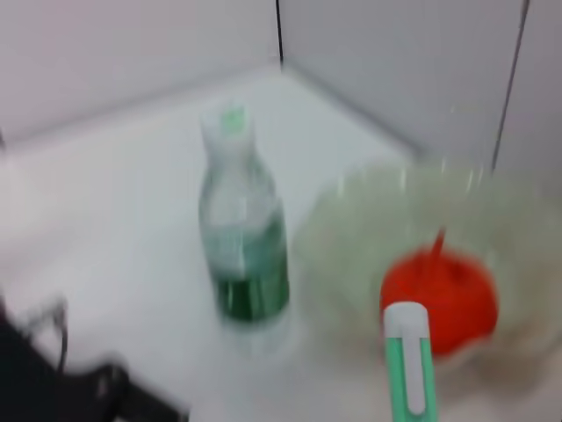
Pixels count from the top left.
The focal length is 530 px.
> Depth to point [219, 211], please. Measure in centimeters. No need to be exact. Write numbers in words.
thirty-four centimetres
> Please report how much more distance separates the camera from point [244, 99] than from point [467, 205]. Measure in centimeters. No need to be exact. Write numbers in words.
twenty-two centimetres
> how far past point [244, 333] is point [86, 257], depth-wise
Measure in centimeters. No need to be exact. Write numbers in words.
eight centimetres
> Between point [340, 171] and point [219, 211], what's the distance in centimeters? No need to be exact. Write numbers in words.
twenty-five centimetres
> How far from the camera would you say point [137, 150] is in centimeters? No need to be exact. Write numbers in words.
sixty-two centimetres
